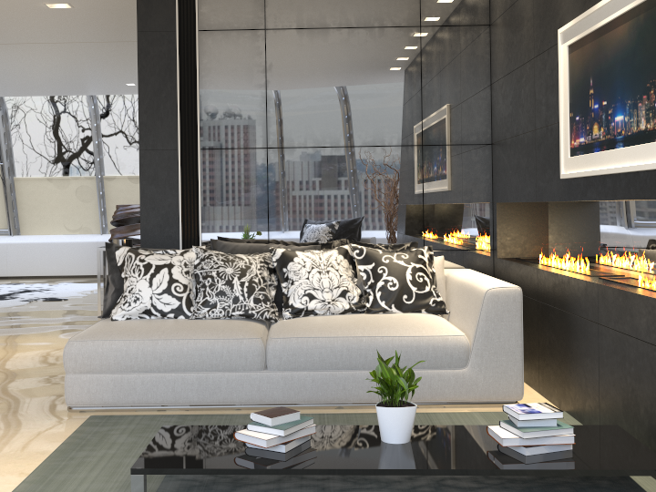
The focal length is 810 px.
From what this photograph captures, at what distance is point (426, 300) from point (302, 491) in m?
2.26

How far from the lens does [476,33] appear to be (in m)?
5.95

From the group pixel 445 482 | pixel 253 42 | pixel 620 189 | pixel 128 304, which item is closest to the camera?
pixel 445 482

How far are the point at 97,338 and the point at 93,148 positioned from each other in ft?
30.2

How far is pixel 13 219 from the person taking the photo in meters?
13.6

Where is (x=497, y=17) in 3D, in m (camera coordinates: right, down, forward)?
(1.20, -1.62, 5.75)

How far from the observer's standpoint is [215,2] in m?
5.86

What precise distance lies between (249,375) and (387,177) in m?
2.05

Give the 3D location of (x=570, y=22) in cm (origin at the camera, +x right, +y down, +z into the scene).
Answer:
(125, -115, 419)

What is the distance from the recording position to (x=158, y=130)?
589 cm

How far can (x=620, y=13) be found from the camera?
3584 mm

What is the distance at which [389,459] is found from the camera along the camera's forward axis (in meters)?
3.12

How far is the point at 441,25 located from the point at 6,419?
3.97 metres

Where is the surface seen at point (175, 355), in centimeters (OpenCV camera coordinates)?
(-87, 62, 457)

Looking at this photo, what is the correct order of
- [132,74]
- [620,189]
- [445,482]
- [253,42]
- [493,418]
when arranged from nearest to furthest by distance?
[445,482], [620,189], [493,418], [253,42], [132,74]

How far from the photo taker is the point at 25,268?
527 inches

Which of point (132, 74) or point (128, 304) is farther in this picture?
point (132, 74)

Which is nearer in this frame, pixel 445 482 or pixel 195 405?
pixel 445 482

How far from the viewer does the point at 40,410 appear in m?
4.64

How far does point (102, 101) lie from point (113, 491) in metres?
10.8

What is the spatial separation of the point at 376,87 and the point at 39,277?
963cm

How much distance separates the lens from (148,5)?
230 inches

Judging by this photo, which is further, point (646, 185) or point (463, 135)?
point (463, 135)
